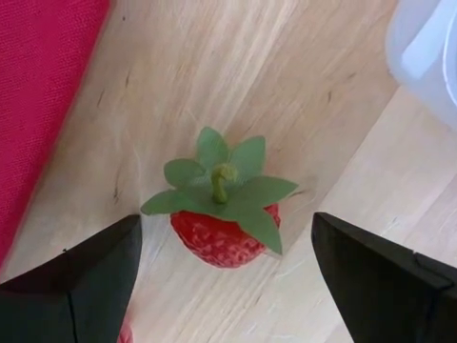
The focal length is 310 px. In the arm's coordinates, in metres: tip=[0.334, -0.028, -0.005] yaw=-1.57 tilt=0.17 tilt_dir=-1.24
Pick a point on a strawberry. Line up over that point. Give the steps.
Strawberry: pixel (220, 224)
Spot straight below the gripper: (226, 225)
Offset right in the image ≈ -0.008 m
Offset up in the image ≈ 0.013 m
Image right, in the arm's axes = (cos(yaw), sin(yaw)) = (cos(-1.57), sin(-1.57)) = (0.001, -1.000)
Image up, in the arm's axes = (-sin(yaw), cos(yaw)) = (1.000, 0.001)
Move = offset right × image right + offset up × image up = -0.008 × (0.001, -1.000) + 0.013 × (1.000, 0.001) = (0.013, 0.008) m
Target = tip + move = (0.334, -0.028) + (0.013, 0.008) = (0.347, -0.020) m
Length of the move = √(0.013² + 0.008²) = 0.015 m
Lined up to begin with (within 0.02 m)? 0.015 < 0.02, so yes
